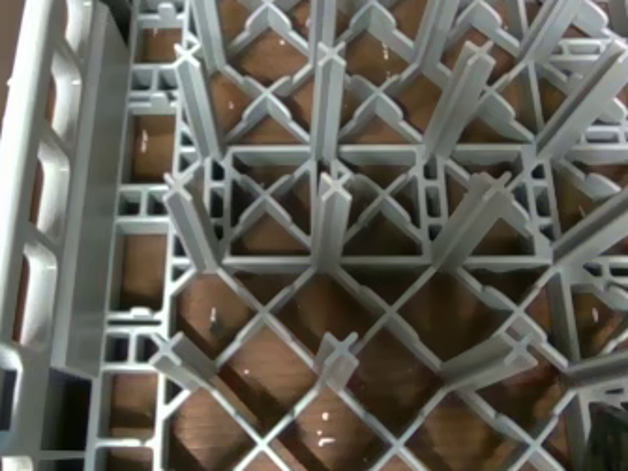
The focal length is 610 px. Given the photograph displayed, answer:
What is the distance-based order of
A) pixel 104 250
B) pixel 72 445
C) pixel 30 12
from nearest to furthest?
pixel 30 12 < pixel 72 445 < pixel 104 250

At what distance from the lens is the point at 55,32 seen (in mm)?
223

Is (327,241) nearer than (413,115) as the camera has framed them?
Yes

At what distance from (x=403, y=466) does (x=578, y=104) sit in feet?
0.547

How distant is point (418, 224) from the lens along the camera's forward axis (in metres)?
0.281

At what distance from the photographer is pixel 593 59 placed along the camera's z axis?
0.314m

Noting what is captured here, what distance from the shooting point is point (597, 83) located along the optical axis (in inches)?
9.51

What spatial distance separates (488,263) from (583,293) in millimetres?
48

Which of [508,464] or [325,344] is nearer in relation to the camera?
[325,344]

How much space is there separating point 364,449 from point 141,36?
0.759 feet

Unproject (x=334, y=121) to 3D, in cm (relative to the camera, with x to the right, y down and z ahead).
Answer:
(0.8, -4.7, 25.3)

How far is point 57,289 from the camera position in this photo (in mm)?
218

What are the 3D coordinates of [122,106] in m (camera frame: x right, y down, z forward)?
(-0.092, -0.062, 0.288)

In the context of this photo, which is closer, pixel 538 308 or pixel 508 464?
pixel 508 464

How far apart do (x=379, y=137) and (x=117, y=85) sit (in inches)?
5.05

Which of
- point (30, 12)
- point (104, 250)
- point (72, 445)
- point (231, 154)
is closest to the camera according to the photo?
point (30, 12)

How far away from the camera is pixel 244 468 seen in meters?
0.255

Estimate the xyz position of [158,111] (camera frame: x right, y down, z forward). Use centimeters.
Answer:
(-7.8, -6.2, 29.9)

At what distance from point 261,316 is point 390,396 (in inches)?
2.61

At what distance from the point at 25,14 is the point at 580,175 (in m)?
0.246

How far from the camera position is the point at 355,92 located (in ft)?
0.985

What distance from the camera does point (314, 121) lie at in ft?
0.848

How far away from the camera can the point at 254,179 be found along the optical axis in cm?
29.2
